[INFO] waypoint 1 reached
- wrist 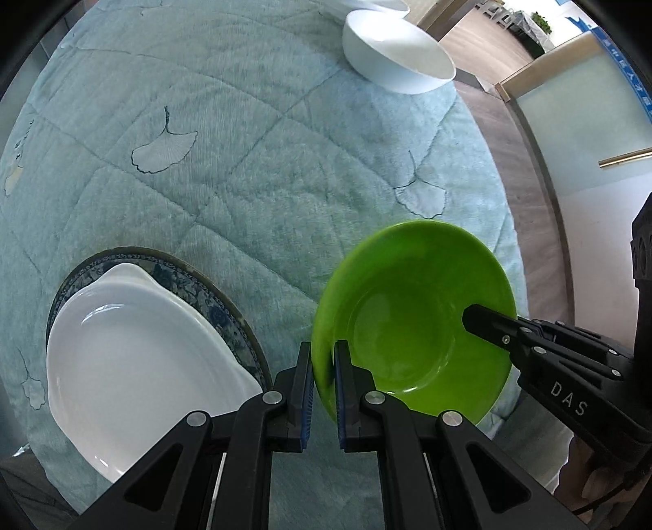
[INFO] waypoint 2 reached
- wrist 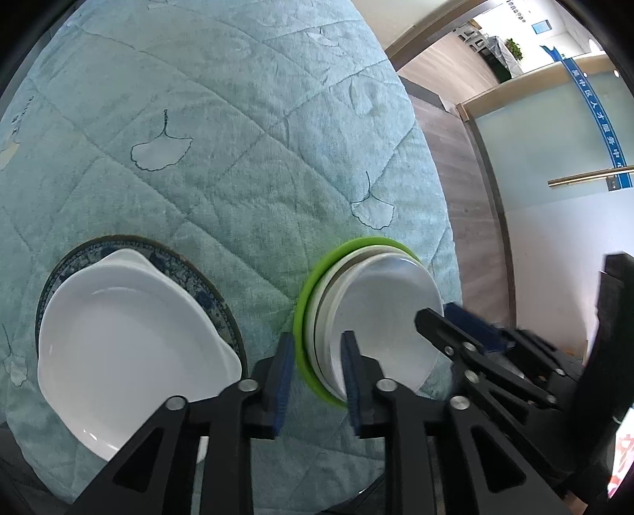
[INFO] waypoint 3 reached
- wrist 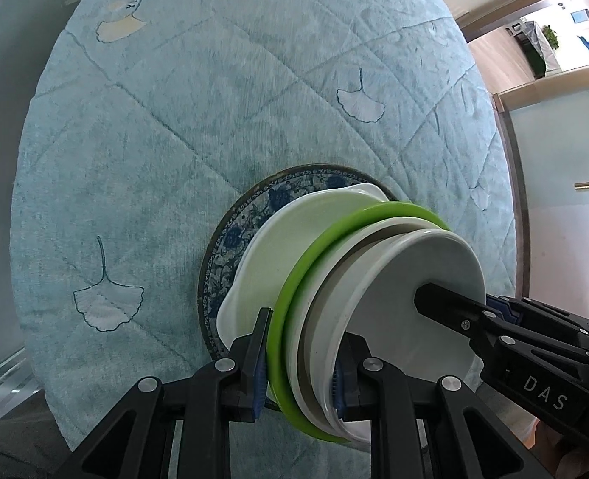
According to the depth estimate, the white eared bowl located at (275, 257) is 5.2 in from the camera.
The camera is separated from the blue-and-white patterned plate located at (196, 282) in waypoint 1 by 4.8 in.
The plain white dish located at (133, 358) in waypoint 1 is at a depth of 4.4 in.
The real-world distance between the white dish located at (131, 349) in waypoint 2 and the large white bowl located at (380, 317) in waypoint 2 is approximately 7.1 in.
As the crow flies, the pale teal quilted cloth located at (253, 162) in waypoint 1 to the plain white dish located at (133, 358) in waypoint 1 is 5.6 in.
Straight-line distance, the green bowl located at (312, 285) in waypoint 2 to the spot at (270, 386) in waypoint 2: 2.8 in.
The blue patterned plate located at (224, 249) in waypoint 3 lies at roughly 5.6 in from the camera.
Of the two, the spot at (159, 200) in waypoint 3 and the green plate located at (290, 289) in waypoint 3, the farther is the spot at (159, 200) in waypoint 3.
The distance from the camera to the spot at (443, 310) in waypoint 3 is 4.7 in.
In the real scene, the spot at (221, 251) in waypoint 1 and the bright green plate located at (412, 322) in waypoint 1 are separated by 4.7 in, point to point.
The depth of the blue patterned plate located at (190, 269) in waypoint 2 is 5.5 in.
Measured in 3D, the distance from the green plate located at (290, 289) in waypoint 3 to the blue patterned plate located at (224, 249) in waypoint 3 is 2.4 in.
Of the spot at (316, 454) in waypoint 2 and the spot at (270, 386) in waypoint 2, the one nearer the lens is the spot at (270, 386) in waypoint 2.
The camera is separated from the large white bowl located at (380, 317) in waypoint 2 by 6.8 in.
